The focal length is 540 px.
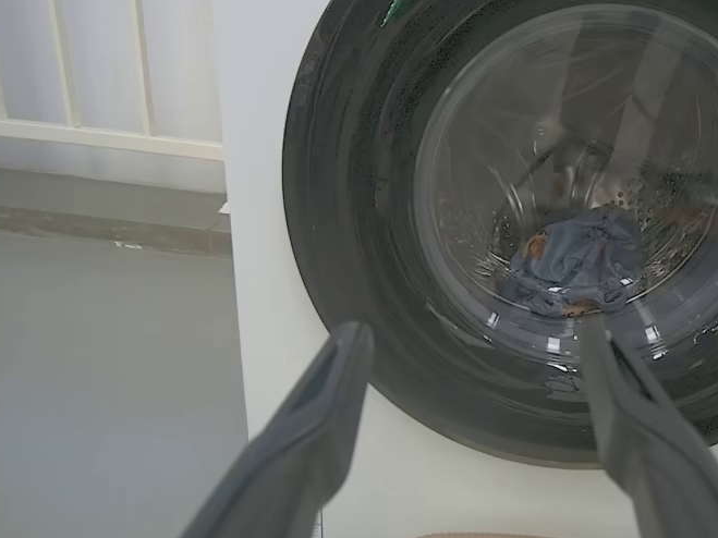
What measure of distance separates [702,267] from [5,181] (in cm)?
148.4

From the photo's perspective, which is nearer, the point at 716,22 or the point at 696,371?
the point at 716,22

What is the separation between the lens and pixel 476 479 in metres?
0.527

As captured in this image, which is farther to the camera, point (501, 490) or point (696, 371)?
point (501, 490)

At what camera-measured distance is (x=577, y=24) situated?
0.337 meters

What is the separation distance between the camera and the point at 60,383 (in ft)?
3.013

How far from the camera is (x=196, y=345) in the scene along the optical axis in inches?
39.36

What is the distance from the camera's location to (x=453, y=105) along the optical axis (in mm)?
388

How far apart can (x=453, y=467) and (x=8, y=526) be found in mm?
510

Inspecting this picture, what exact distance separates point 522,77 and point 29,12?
3.693ft

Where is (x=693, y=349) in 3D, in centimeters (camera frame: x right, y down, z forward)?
(27.1, 6.8, 39.5)

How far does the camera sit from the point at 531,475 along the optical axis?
511 millimetres

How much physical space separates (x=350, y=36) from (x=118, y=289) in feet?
3.177

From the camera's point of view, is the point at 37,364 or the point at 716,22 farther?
the point at 37,364

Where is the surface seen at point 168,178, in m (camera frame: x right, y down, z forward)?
(-0.426, -0.211, 1.346)

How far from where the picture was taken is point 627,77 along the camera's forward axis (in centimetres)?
35.4

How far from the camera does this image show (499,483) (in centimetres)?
52.3

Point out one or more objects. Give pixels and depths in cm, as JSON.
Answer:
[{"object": "white railing", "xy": [13, 131], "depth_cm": 125.6}]
